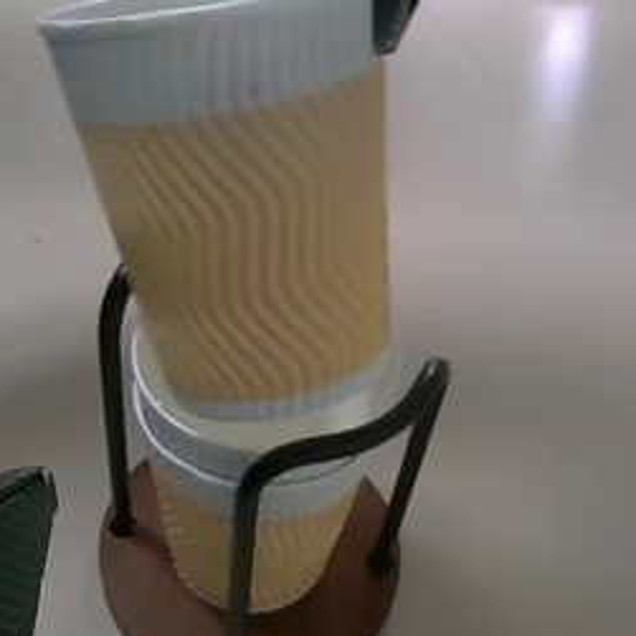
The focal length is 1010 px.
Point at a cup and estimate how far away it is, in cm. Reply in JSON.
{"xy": [226, 100], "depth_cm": 18.7}
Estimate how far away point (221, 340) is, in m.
0.228
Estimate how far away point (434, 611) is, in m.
0.333
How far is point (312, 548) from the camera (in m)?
0.290
